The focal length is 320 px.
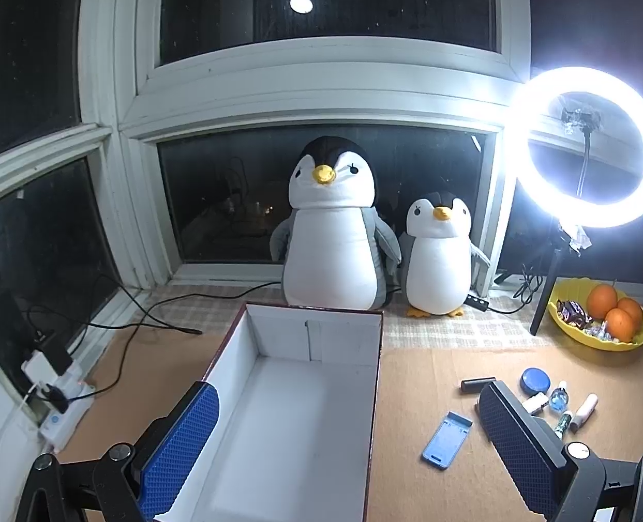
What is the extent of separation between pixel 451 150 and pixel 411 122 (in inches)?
3.76

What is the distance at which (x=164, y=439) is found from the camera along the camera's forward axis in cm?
7.1

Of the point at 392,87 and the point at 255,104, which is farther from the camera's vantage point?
the point at 255,104

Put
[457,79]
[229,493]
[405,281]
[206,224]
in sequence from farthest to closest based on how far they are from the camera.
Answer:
[206,224]
[405,281]
[457,79]
[229,493]

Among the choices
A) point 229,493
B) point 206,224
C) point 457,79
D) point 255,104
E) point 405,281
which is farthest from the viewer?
point 206,224

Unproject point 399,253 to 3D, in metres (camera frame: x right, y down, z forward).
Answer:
(0.128, -0.013, 0.512)

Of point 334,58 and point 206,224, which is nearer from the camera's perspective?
point 334,58

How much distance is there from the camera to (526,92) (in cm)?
31.9

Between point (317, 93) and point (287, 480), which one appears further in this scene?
point (317, 93)

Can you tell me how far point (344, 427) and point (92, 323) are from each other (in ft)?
1.734

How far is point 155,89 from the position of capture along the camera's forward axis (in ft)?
1.534

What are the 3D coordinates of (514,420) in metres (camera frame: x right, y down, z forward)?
(0.056, 0.046, 0.072)

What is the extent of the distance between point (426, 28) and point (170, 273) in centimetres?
71.3

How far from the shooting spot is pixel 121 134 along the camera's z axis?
508mm

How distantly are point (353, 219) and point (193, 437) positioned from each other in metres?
0.418

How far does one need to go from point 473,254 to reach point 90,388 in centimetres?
69.0

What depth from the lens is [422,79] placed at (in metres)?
0.411

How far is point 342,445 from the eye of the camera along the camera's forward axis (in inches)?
13.11

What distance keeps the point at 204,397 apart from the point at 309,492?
0.914ft

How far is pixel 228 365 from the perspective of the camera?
36.8 cm

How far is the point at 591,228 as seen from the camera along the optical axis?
20.57 inches

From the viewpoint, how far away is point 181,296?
0.629 m

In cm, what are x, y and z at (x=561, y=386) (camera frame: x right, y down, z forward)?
(35.8, 18.2, 35.0)
